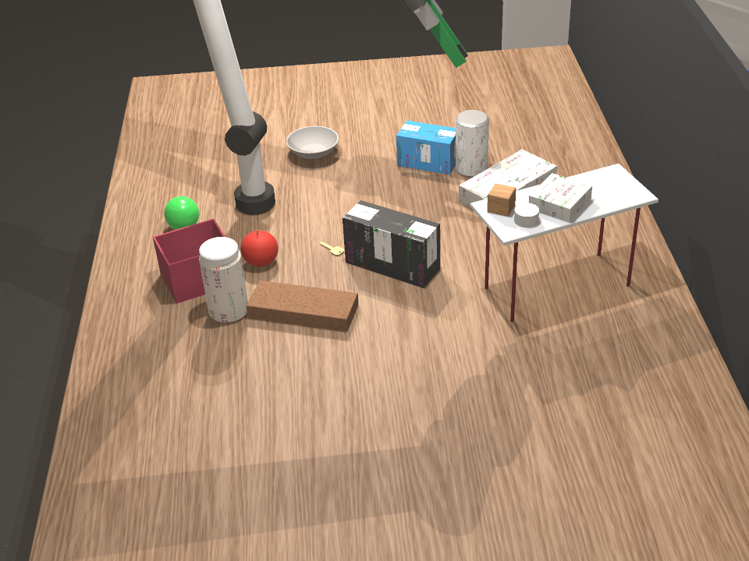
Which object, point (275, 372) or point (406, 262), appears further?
point (406, 262)

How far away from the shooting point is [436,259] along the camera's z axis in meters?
1.910

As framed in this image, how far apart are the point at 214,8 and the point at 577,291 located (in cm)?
80.3

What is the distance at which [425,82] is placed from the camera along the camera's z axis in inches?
98.29

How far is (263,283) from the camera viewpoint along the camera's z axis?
188.5 cm

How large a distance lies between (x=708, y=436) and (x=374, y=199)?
826 millimetres

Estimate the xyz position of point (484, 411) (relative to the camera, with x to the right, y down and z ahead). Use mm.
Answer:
(171, 202, 1657)

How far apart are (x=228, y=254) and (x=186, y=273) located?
0.138m

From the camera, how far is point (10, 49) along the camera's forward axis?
13.503 feet

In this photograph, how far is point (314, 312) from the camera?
181.6 centimetres

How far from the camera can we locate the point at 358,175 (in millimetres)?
2196

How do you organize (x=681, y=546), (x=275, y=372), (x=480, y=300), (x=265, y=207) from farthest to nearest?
1. (x=265, y=207)
2. (x=480, y=300)
3. (x=275, y=372)
4. (x=681, y=546)

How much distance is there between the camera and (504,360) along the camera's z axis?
1745 millimetres

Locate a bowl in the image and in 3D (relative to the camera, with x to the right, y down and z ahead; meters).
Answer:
(312, 142), at (-0.133, -0.297, 2.295)

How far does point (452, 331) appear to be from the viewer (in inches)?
71.09

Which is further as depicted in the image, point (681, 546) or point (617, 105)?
point (617, 105)

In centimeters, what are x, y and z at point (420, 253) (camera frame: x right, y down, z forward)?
(7.9, -4.7, 185.4)

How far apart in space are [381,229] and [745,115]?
0.633 metres
